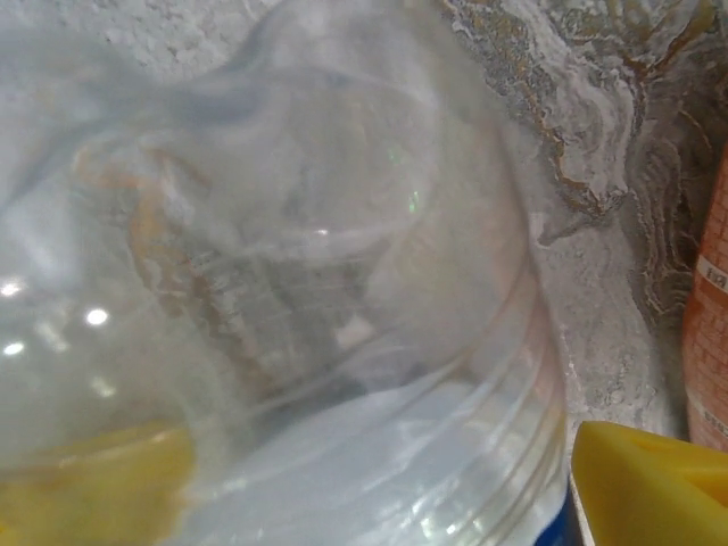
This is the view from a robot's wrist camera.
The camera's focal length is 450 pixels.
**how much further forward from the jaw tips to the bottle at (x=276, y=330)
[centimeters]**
0.8 cm

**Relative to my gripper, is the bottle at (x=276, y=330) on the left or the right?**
left

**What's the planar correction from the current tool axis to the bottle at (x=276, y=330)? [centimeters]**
left 2.0 cm, up 2.2 cm

